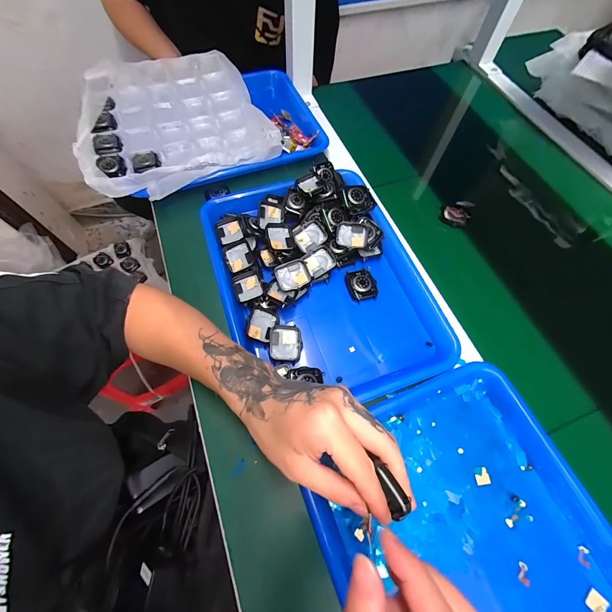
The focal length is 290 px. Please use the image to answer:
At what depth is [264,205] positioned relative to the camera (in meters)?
0.400

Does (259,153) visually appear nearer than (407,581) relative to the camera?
No

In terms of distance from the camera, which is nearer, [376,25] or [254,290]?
[254,290]

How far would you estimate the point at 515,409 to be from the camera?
32.6 cm

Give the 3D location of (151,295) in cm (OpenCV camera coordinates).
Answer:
(-17.3, -1.2, 32.0)

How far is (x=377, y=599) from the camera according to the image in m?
0.149

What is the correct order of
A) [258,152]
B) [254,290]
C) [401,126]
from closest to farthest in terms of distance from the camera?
[254,290]
[258,152]
[401,126]

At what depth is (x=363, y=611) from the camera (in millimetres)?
147

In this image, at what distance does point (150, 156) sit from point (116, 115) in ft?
0.376

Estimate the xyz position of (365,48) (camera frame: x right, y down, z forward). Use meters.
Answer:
(0.233, -1.008, 1.120)

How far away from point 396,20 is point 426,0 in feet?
0.343

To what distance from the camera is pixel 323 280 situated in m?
0.387

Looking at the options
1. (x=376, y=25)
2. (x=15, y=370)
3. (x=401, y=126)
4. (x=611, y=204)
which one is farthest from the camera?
(x=376, y=25)

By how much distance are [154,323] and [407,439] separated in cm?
29.5

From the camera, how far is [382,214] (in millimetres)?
413

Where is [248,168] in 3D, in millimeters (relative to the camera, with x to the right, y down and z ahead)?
(-92, -220, 457)

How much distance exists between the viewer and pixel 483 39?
1.950ft

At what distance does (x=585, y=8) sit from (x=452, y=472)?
194.3cm

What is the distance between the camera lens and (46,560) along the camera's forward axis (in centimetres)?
24.8

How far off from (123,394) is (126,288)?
0.657m

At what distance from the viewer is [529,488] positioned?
0.292 meters

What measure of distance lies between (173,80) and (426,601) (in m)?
0.733

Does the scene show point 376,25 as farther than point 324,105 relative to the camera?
Yes
